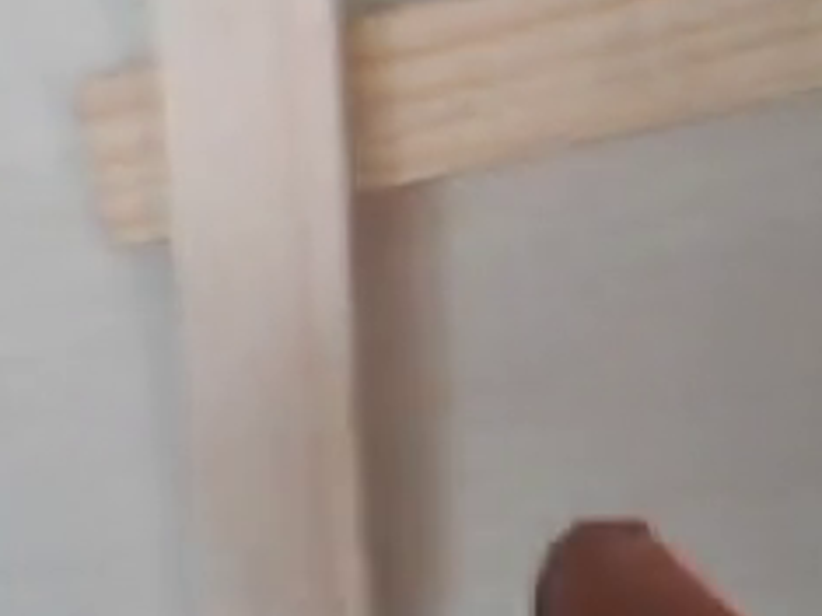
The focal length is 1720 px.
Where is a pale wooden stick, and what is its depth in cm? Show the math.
Location: (246, 26)
Edges: (192, 495), (360, 484)
Size in the image = √((360 - 192)² + (495 - 484)²) = 168 px
True size ≈ 2.0 cm
Distance = focal length × true size / size in the image = 1720 × 2.0 / 168 = 20.5 cm
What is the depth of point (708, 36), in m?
0.202
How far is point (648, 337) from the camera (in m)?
0.205
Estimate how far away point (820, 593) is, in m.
0.206
